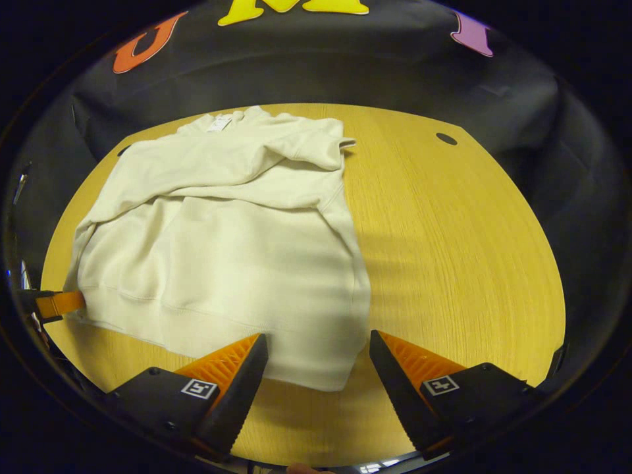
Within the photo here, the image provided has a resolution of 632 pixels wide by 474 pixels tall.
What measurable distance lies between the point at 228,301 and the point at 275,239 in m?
0.080

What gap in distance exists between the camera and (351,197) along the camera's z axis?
0.846 feet

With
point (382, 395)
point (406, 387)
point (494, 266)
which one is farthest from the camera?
point (494, 266)

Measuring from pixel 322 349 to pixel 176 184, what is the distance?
0.892 feet

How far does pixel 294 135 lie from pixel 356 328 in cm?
27.3

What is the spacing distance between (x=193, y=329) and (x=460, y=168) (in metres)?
0.487

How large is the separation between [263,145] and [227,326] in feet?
0.779

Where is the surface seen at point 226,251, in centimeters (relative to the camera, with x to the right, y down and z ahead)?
(-8.5, 1.6, 18.9)

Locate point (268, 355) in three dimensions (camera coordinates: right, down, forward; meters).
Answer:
(-0.037, 0.102, 0.137)

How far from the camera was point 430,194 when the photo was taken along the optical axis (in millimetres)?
270

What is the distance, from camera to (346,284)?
0.608 feet

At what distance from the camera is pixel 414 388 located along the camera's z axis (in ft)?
0.214

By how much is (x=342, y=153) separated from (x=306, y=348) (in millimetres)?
301

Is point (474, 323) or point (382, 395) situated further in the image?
point (474, 323)

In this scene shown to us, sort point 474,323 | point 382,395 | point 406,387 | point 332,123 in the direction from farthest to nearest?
point 332,123
point 474,323
point 382,395
point 406,387

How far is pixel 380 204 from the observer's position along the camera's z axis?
0.253m

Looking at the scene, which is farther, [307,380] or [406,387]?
[307,380]

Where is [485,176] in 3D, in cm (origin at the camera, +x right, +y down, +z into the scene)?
(35.0, -14.7, 31.9)

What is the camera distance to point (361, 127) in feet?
1.267

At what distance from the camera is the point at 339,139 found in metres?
0.275

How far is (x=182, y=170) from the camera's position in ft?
0.825

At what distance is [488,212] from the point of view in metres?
0.258

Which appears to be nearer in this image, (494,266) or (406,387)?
(406,387)
